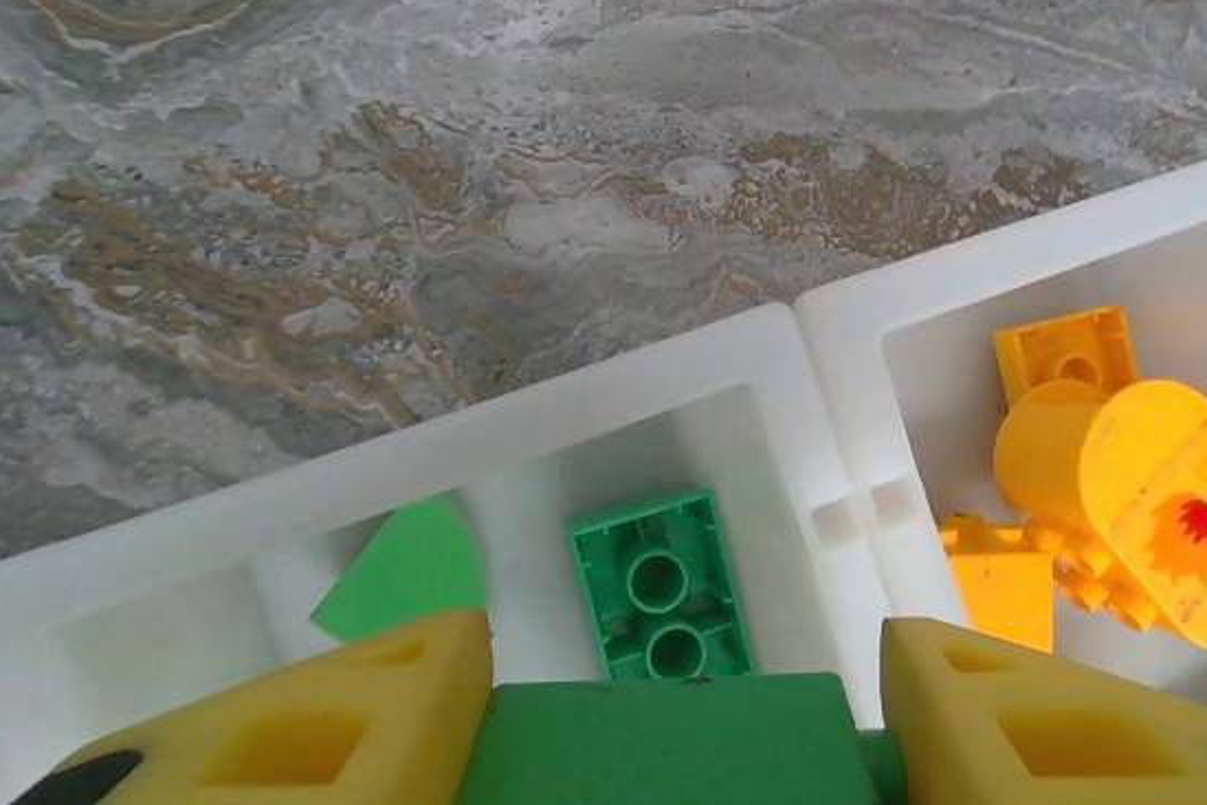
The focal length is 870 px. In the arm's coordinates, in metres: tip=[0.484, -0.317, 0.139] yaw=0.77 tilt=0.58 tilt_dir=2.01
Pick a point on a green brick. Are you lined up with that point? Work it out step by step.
Green brick: at (643, 790)
Going straight down, the gripper lands at: (684, 666)
Offset right in the image ≈ -0.007 m
Offset up in the image ≈ -0.007 m
Image right, in the arm's axes = (cos(yaw), sin(yaw)) = (cos(0.77), sin(0.77)) = (0.718, 0.696)
Image up, in the arm's axes = (-sin(yaw), cos(yaw)) = (-0.696, 0.718)
Move = offset right * image right + offset up * image up = -0.007 * (0.718, 0.696) + (-0.007) * (-0.696, 0.718) = (0.000, -0.010) m
Goal = tip + move = (0.484, -0.317) + (0.000, -0.010) = (0.484, -0.327) m
Distance to move = sqrt(0.000^2 + (-0.010)^2) = 0.010 m
Lined up (within 0.02 m)? 0.010 < 0.02, so yes
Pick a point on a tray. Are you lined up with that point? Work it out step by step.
Tray: at (1102, 229)
Going straight down, the gripper lands at: (684, 666)
Offset right in the image ≈ 0.077 m
Offset up in the image ≈ 0.058 m
Image right, in the arm's axes = (cos(yaw), sin(yaw)) = (cos(0.77), sin(0.77)) = (0.718, 0.696)
Image up, in the arm's axes = (-sin(yaw), cos(yaw)) = (-0.696, 0.718)
Move = offset right * image right + offset up * image up = 0.077 * (0.718, 0.696) + 0.058 * (-0.696, 0.718) = (0.015, 0.095) m
Goal = tip + move = (0.484, -0.317) + (0.015, 0.095) = (0.499, -0.222) m
Distance to move = sqrt(0.015^2 + 0.095^2) = 0.096 m
Lined up (within 0.02 m)? 0.096 >= 0.02, so no
